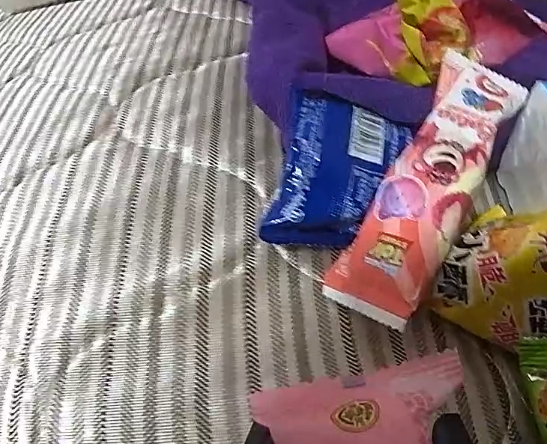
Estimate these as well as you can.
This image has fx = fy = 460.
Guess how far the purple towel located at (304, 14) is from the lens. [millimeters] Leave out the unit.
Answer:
231
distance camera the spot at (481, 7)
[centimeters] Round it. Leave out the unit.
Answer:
20
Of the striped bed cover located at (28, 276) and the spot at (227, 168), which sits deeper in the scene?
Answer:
spot at (227, 168)
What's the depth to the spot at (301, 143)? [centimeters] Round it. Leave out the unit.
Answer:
16
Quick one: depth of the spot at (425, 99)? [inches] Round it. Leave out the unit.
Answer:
7
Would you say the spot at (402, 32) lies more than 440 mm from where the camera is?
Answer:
No.
